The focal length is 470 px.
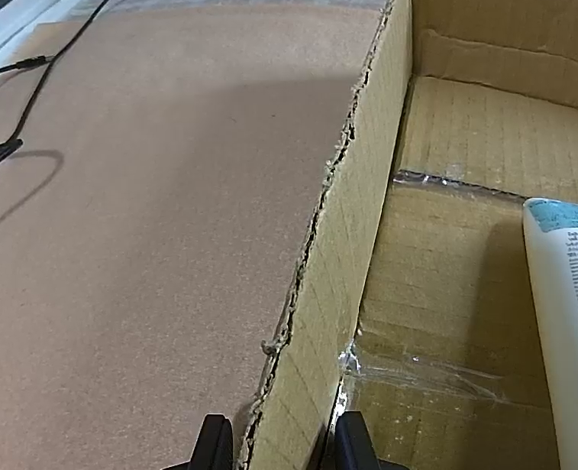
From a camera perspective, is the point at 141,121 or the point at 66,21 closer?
the point at 141,121

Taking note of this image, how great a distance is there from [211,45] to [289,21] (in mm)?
53

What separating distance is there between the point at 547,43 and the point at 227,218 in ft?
0.572

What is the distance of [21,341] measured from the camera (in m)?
0.156

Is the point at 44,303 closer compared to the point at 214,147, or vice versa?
the point at 44,303

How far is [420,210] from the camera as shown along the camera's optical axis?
17.0 centimetres

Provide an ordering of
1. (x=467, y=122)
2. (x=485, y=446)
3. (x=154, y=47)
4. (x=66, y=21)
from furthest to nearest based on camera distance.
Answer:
1. (x=66, y=21)
2. (x=154, y=47)
3. (x=467, y=122)
4. (x=485, y=446)

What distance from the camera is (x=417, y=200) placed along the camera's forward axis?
0.174 metres

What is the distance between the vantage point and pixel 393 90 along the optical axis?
0.574 feet

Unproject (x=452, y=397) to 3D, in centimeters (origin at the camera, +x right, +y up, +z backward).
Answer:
(4.8, -4.6, -12.5)

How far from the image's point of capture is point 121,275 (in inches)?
6.69

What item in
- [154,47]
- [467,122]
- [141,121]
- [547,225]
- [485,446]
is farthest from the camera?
[154,47]

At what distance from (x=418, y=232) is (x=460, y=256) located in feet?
0.057

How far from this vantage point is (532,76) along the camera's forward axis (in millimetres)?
205

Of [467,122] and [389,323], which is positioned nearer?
[389,323]

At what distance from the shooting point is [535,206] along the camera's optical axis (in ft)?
0.492

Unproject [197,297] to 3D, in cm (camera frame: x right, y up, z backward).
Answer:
(-3.2, -2.1, -16.1)

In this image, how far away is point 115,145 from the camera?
220 mm

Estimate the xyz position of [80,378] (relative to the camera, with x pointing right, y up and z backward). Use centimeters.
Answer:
(-7.2, -4.7, -14.5)

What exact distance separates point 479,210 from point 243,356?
10.2 cm

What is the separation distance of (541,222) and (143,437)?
0.482 feet

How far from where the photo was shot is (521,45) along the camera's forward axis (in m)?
0.198

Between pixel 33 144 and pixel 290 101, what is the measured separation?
14.3cm
